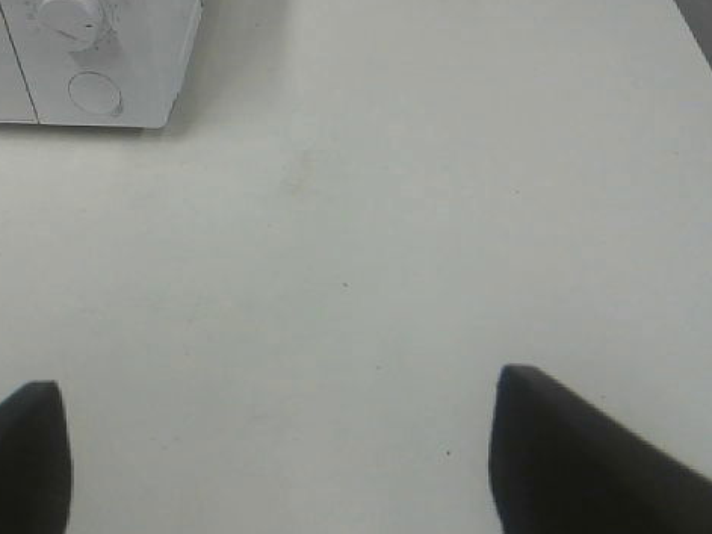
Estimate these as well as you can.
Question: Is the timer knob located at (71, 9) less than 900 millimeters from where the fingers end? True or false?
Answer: true

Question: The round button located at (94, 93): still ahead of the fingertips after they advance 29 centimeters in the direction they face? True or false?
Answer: true

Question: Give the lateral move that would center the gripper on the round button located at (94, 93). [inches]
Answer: left: 4.2 inches

